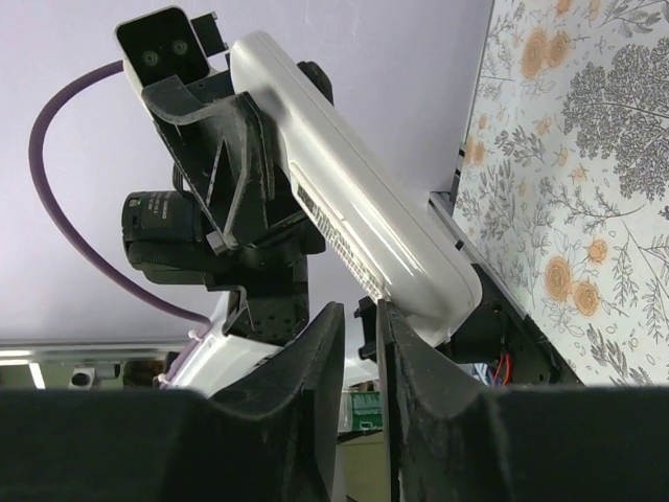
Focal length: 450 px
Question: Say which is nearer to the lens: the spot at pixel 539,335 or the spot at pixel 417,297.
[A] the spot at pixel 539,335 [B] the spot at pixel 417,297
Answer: B

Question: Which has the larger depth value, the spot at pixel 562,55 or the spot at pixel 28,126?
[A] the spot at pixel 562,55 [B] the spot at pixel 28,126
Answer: B

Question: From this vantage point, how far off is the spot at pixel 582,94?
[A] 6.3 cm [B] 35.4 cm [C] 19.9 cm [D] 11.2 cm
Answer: B

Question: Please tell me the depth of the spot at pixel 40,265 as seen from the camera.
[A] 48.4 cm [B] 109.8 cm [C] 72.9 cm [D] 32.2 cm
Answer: C

